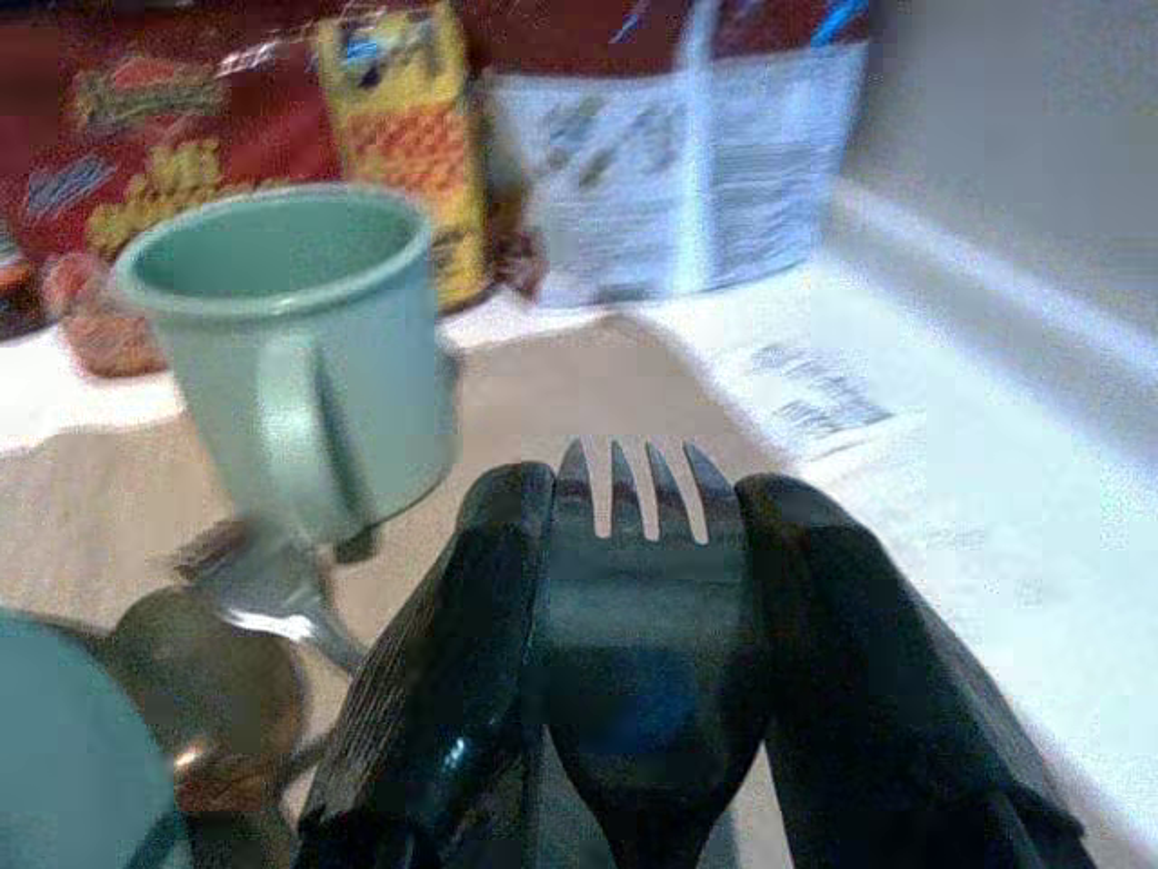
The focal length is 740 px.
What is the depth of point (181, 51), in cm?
24.0
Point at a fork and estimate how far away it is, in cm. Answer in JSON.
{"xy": [654, 652], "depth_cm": 7.6}
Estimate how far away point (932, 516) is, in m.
0.22
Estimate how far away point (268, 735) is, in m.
0.16
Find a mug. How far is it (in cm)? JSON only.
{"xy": [286, 299], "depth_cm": 16.8}
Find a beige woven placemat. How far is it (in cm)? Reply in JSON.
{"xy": [98, 507], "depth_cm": 22.8}
